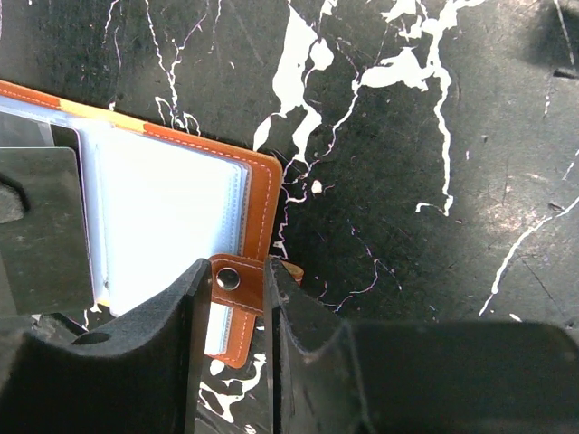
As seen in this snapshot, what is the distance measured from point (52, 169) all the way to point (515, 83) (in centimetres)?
16.1

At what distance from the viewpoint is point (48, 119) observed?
15.1cm

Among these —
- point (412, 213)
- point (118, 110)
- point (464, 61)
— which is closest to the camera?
point (464, 61)

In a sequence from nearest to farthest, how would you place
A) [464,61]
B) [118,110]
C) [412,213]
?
[464,61], [412,213], [118,110]

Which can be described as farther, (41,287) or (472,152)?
(41,287)

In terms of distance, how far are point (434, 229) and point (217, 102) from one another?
3.42 inches

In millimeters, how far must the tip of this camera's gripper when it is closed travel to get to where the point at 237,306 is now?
16

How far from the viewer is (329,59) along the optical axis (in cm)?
12.4

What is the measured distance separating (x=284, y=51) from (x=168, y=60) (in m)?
0.044

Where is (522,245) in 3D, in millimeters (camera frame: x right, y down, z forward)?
(72, 9, 128)

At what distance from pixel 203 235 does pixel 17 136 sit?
0.307 feet

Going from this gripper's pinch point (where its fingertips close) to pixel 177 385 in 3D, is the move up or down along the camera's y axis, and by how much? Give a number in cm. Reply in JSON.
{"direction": "down", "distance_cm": 1.7}

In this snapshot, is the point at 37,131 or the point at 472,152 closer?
the point at 472,152

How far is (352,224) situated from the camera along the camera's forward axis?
143 mm

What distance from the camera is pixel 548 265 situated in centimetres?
12.8

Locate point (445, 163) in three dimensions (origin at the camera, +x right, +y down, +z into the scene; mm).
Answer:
(48, -17, 125)

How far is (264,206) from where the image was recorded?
0.144 meters

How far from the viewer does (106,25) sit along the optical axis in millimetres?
142

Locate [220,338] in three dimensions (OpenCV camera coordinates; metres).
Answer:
(-0.031, 0.054, 0.172)

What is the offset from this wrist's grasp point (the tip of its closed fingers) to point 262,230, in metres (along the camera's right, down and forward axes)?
(0.010, -0.014, 0.000)

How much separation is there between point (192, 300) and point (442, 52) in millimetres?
97

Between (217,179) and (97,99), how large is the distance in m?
0.065

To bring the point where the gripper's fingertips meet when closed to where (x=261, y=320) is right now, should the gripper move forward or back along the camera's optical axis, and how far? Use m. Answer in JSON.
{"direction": "forward", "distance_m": 0.024}

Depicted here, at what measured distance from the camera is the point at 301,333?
3.02 inches

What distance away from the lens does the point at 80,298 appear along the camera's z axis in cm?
17.8

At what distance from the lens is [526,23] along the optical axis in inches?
4.18

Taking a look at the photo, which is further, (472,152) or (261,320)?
(261,320)
